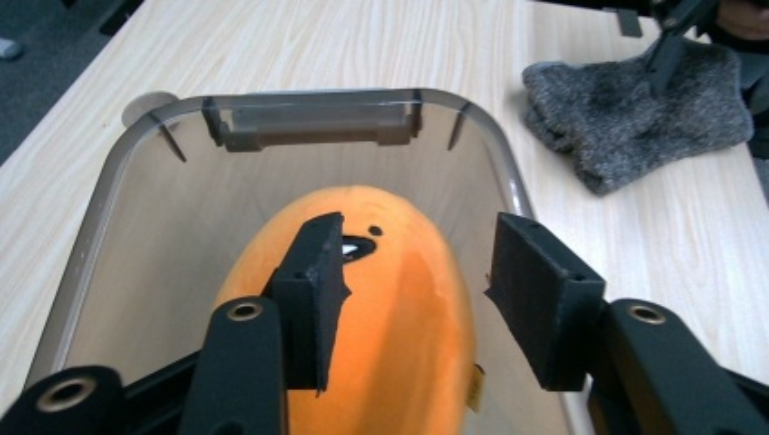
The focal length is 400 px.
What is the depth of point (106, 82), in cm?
35.7
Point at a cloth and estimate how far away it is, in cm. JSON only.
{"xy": [626, 131], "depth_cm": 29.6}
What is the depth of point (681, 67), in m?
0.310
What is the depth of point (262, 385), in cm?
5.2
